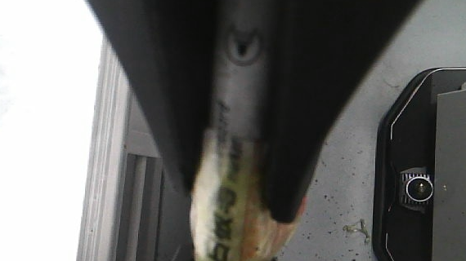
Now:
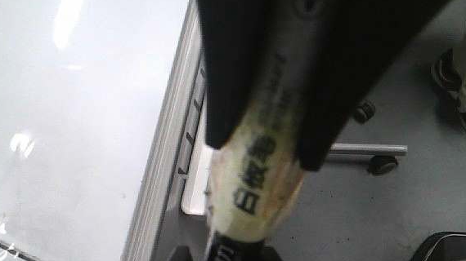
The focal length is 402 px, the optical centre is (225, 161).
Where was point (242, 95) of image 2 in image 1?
moved
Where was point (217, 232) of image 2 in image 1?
moved
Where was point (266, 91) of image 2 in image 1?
moved
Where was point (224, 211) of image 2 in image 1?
moved
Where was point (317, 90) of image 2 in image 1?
on the gripper
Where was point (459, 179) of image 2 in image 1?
[455, 11]
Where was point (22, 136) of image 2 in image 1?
out of view
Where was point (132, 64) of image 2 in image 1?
out of view
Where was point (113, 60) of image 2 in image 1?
out of view
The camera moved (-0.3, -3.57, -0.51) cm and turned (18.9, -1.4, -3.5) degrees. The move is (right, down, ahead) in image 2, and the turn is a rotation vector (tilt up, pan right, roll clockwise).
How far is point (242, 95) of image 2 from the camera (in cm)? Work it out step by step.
Same point in image 1: it moved, so can't triangulate
Estimated depth ≈ 8.2 cm
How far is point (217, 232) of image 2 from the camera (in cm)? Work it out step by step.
Same point in image 1: it moved, so can't triangulate
Estimated depth ≈ 10.1 cm
